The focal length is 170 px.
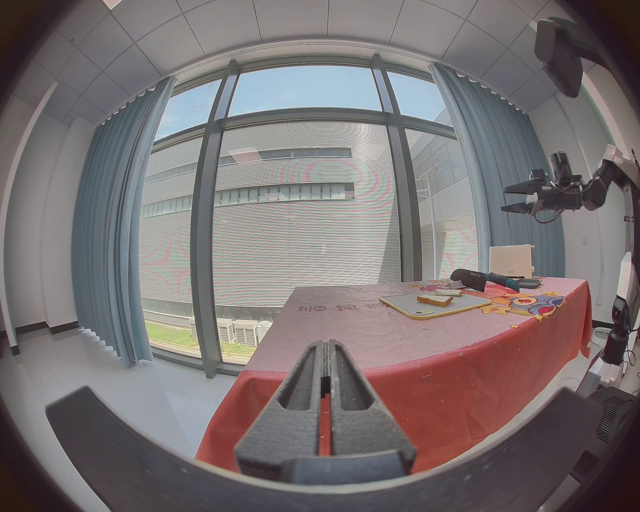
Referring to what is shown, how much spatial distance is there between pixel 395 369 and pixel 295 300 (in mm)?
384

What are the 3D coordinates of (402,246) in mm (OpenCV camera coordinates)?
(591, -57, 1189)

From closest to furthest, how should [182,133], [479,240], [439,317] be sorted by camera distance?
[439,317] < [479,240] < [182,133]

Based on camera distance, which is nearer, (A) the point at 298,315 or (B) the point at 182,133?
(A) the point at 298,315

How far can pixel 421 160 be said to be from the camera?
1242mm

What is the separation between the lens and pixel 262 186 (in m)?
1.228

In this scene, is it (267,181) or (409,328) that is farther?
(267,181)

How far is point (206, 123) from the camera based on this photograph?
1.087 m

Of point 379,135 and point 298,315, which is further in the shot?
point 379,135

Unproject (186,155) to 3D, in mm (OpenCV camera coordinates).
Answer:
(-1193, -870, 1166)

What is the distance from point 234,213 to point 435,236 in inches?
62.15

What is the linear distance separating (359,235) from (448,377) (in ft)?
3.716

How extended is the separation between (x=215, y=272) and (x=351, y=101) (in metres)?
1.865

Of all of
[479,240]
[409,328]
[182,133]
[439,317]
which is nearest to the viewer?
[409,328]

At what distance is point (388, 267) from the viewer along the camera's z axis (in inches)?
48.65

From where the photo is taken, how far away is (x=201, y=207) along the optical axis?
1076mm

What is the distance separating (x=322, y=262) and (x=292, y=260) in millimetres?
212

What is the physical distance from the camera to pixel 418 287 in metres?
0.626

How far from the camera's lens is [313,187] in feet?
4.055

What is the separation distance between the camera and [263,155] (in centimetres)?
123.0

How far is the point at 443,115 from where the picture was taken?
3.948ft

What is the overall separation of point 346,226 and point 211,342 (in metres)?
1.372

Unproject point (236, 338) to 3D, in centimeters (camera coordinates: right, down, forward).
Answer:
(-68.0, 67.8, 122.9)
